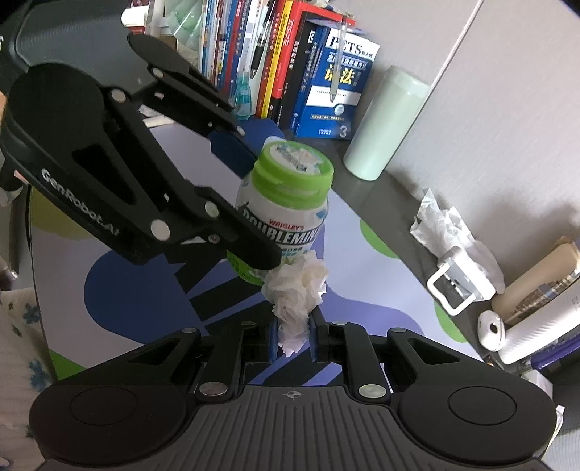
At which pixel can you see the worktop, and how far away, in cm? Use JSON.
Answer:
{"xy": [362, 290], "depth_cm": 25.3}

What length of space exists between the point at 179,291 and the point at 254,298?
0.061 meters

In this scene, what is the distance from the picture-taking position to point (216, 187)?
0.276 metres

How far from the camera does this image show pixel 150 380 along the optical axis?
5.5 centimetres

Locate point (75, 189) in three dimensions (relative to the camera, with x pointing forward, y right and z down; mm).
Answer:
(53, -60, -17)

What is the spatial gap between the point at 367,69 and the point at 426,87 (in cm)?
13.2

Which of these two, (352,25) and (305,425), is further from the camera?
(352,25)

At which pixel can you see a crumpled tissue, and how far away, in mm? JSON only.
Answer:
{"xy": [295, 290], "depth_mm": 129}

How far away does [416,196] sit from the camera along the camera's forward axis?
1.309 ft

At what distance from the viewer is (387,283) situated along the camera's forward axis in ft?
0.880

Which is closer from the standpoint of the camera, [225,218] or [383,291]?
[225,218]

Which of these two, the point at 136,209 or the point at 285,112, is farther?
the point at 285,112

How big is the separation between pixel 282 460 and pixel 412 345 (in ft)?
0.211

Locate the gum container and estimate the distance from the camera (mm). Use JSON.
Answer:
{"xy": [286, 202], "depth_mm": 118}

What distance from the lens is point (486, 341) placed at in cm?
24.6

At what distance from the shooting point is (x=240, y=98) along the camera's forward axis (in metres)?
0.346

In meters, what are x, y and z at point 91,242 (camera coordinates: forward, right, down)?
(0.192, -0.185, -0.008)

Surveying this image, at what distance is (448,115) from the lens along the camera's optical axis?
0.303 metres

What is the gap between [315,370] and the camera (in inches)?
7.63

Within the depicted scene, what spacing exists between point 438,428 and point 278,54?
0.411 m
